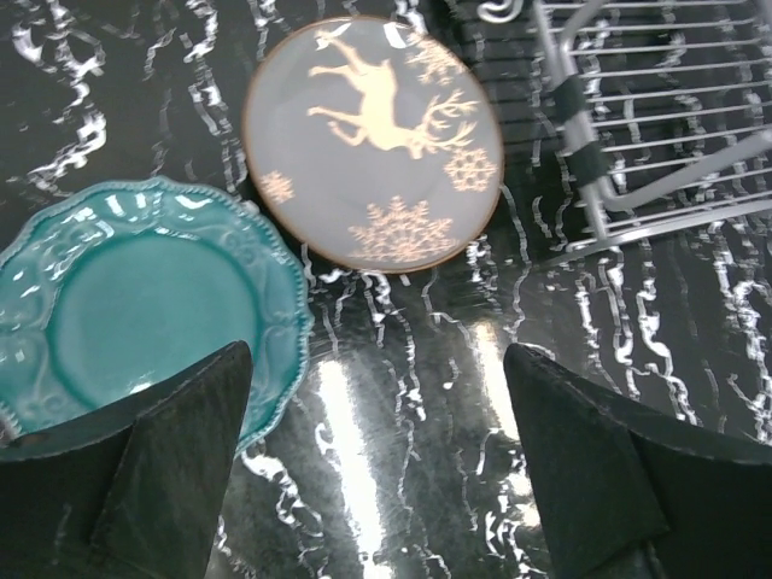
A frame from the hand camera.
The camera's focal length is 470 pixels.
Prompt: If you stood in front of the camera looking at it, would the teal plate near (133, 278) be on your left?
Response: no

Prompt: To push the teal plate near (133, 278) off the farther of the photo's left and right edges, which side of it do I poke, right or left?
Response: left

